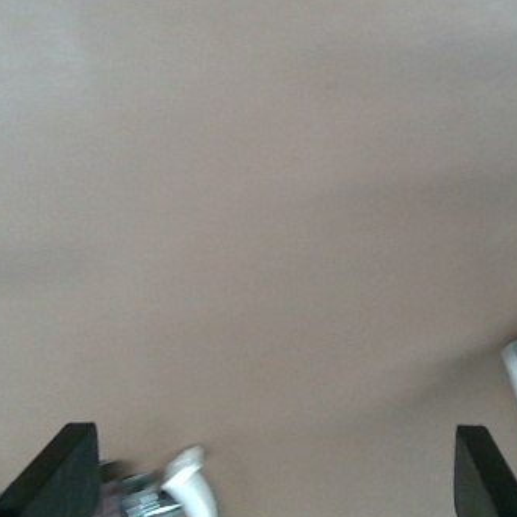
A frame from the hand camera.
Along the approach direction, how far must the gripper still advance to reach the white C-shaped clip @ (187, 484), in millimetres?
307 mm.
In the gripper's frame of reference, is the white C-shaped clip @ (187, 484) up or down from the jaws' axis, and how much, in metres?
The gripper should go 0.170 m down.
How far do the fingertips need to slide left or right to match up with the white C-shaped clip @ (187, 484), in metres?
Around 0.093 m to the left.
